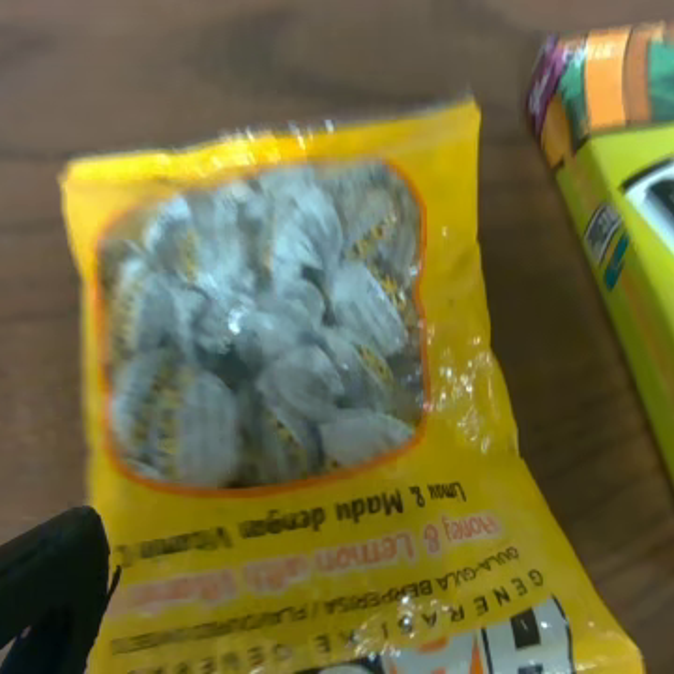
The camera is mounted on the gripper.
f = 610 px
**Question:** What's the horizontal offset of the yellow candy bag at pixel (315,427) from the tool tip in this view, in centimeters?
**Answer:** Left 1.6 cm.

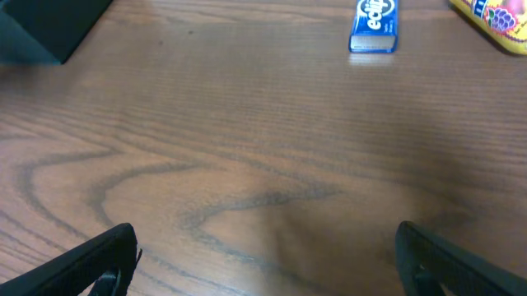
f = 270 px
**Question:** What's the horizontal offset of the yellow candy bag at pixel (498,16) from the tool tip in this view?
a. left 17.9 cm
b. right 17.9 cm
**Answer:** b

